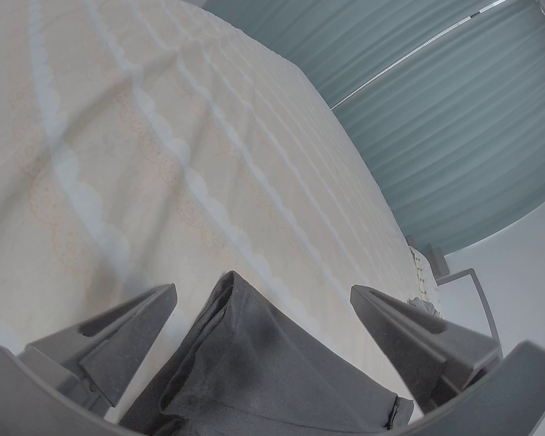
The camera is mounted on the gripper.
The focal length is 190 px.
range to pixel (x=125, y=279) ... 7.9 cm
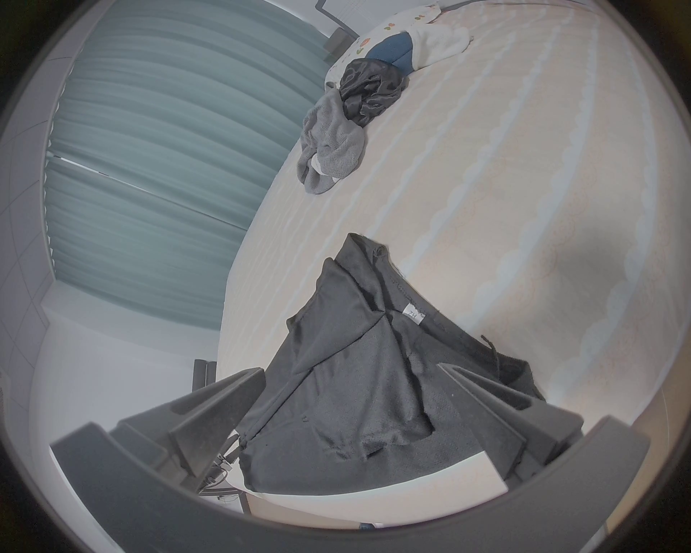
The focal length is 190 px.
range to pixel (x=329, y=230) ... 30.7 cm
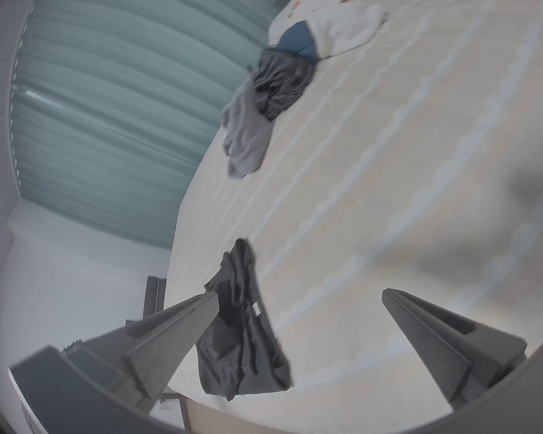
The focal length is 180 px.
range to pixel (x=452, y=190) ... 9.3 cm
